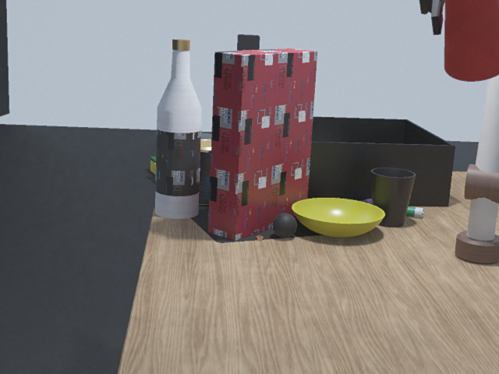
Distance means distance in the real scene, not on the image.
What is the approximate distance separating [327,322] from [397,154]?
0.589 m

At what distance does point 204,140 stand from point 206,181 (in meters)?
0.090

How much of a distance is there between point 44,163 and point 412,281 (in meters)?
3.966

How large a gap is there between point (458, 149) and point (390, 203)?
15.431ft

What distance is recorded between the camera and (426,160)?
1.478m

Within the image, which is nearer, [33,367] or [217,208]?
[217,208]

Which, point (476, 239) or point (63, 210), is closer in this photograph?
point (476, 239)

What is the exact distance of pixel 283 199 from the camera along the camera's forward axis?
52.10 inches

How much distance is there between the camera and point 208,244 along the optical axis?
1.221 m

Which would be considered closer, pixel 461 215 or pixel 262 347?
pixel 262 347

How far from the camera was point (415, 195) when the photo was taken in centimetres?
149.4

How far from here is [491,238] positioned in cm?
119.6

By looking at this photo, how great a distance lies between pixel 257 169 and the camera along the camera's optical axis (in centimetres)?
125.1

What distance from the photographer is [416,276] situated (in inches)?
44.40

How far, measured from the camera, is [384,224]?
1.357m

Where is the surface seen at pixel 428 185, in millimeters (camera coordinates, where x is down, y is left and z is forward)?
(-4, -341, 1491)

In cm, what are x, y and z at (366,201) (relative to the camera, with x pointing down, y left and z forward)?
(2.7, -21.8, 145.4)
